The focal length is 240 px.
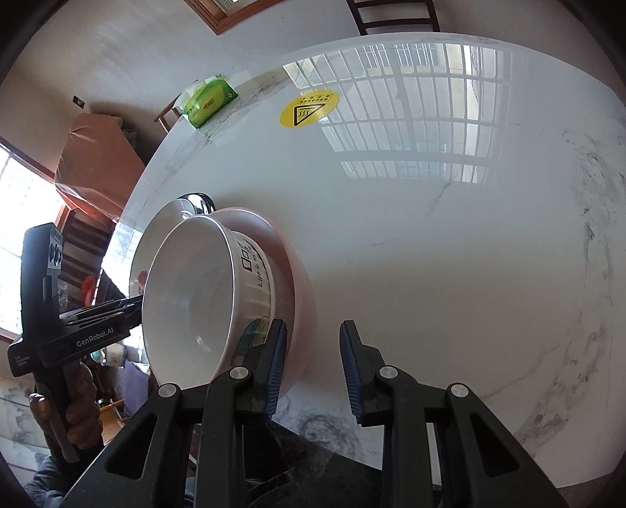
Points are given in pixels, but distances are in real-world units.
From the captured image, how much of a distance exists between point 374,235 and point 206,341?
0.519ft

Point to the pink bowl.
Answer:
[303,296]

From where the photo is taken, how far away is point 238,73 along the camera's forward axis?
0.56 meters

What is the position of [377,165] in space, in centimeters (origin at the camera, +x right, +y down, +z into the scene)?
(6.6, -10.0, 22.1)

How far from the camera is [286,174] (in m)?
0.27

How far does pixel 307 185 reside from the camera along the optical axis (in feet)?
0.82

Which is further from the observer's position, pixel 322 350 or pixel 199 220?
pixel 322 350

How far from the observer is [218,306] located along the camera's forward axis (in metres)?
0.17

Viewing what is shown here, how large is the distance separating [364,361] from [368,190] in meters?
0.17

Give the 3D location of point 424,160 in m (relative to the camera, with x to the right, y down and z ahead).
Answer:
(0.110, -0.102, 0.200)

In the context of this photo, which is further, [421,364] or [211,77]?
[211,77]

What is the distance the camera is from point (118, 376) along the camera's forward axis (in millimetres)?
1443

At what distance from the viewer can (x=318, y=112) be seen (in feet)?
0.96

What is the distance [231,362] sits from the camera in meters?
0.10

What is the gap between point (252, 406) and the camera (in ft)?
0.22

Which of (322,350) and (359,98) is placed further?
(359,98)

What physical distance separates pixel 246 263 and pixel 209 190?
278 mm

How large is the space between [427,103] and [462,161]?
0.10 meters
